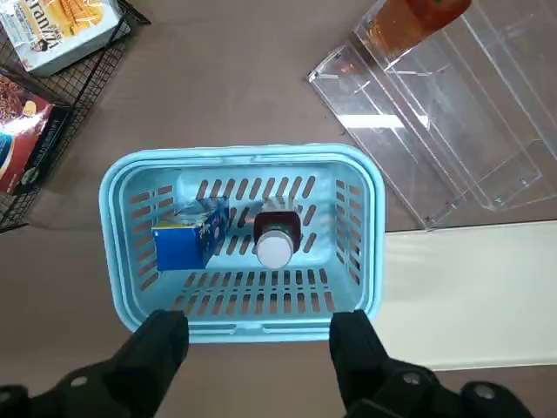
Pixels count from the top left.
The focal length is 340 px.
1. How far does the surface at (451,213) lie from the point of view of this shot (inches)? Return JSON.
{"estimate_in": 21.8}
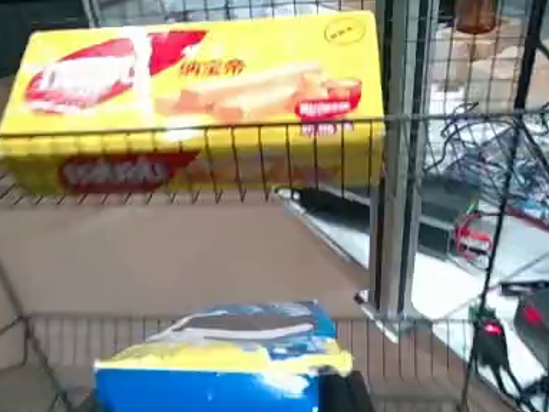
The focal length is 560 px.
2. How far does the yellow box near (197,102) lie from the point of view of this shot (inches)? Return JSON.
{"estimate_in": 11.1}
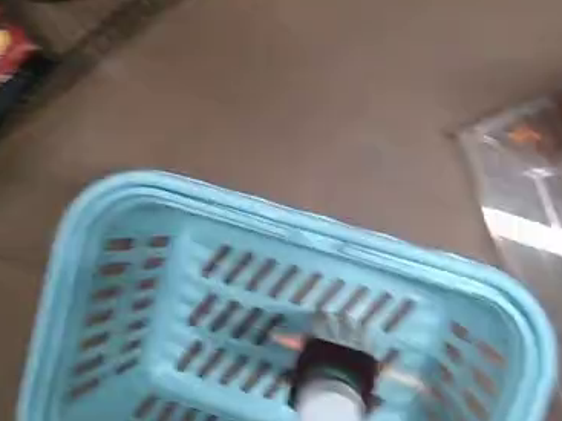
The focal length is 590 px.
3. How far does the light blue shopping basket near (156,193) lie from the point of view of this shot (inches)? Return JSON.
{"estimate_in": 14.8}
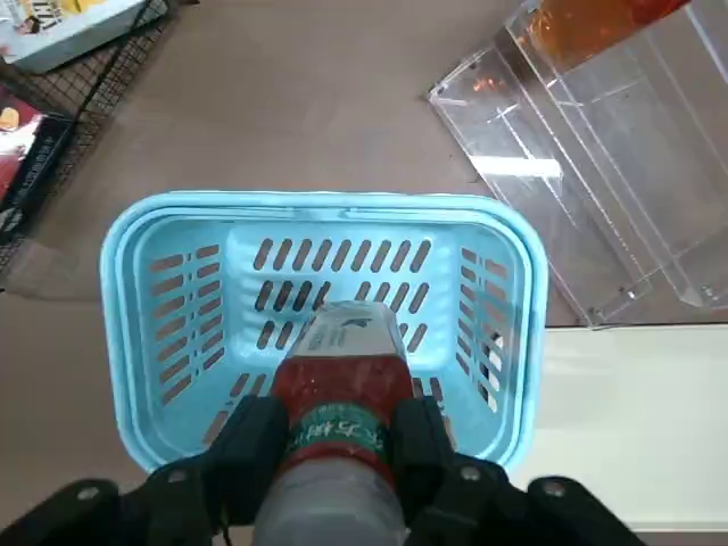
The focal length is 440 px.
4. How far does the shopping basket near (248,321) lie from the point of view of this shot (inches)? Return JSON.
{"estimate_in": 19.9}
